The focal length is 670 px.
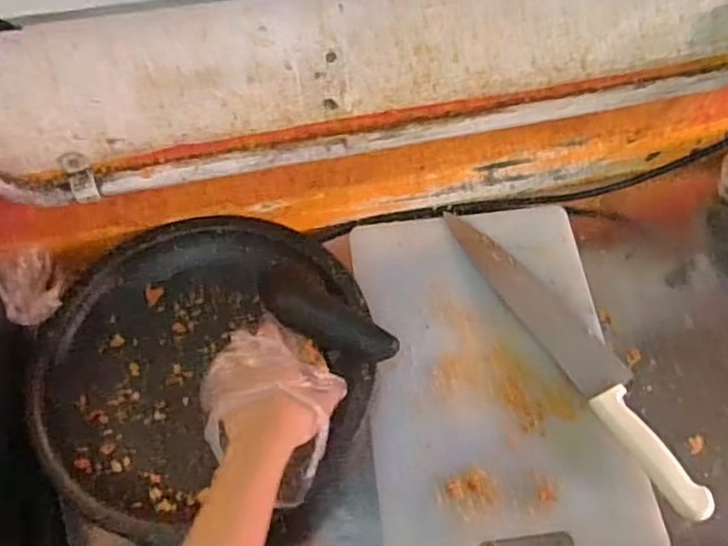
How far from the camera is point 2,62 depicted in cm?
48.0

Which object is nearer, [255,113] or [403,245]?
[255,113]

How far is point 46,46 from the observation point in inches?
18.70

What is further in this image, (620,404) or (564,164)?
(564,164)

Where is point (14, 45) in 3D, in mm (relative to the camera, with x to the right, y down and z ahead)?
(-240, -156, 470)

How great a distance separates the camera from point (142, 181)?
1.925 ft

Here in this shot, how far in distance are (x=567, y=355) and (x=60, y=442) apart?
45.1cm

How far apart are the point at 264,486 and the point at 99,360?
24.6cm

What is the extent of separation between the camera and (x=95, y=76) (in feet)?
1.655

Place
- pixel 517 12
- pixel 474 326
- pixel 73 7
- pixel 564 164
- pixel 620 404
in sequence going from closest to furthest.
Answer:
pixel 73 7
pixel 517 12
pixel 620 404
pixel 474 326
pixel 564 164

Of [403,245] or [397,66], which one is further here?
[403,245]

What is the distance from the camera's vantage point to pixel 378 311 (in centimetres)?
64.9

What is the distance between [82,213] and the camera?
2.047 feet

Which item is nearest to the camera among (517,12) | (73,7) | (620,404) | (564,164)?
(73,7)

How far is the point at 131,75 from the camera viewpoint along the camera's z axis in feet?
1.675

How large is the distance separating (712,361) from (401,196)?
0.342 meters

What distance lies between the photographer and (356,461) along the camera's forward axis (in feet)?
1.931

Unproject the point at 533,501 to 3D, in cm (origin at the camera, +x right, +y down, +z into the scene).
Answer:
(14.4, 19.3, 56.1)

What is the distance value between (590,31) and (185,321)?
44.0 cm

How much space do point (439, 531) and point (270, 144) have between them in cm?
36.3

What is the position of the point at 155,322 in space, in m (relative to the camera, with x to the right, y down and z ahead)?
(-0.196, 0.047, 0.637)

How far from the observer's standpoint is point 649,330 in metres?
0.650

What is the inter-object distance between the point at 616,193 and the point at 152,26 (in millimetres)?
510
